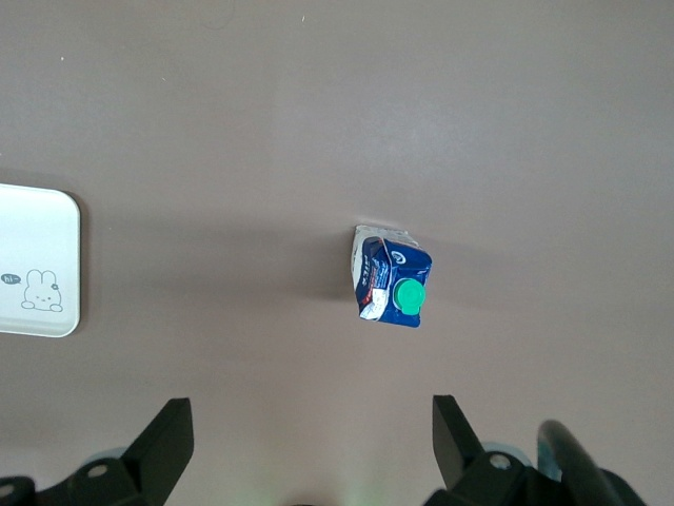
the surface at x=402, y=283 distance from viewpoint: 0.41 meters
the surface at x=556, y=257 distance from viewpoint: 0.61 meters
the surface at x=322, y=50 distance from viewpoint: 0.55 meters
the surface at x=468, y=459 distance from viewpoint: 0.11 meters
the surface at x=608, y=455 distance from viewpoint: 0.67 meters
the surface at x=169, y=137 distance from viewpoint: 0.56 meters
